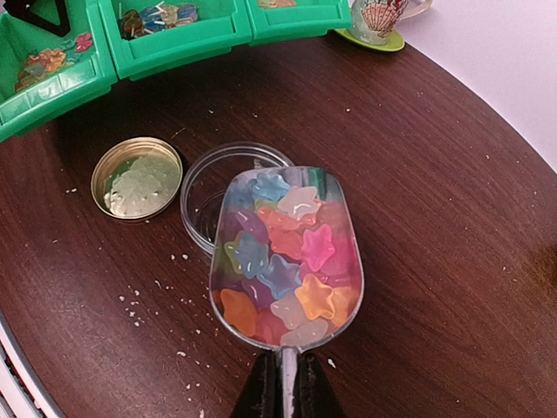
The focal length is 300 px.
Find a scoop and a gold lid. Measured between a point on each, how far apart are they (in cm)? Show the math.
Scoop: at (287, 280), depth: about 10.7 cm
Gold lid: at (136, 178), depth: about 24.3 cm
Difference in the image plane: about 14.4 cm
Depth difference = 24.3 - 10.7 = 13.6 cm
Straight-line distance = sqrt(difference in the image plane^2 + depth difference^2) = sqrt(14.4^2 + 13.6^2) = 19.8 cm
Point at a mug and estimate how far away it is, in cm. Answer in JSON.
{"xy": [376, 17], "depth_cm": 37.7}
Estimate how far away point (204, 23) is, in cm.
20.8
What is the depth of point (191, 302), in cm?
20.6
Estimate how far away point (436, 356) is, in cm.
21.4
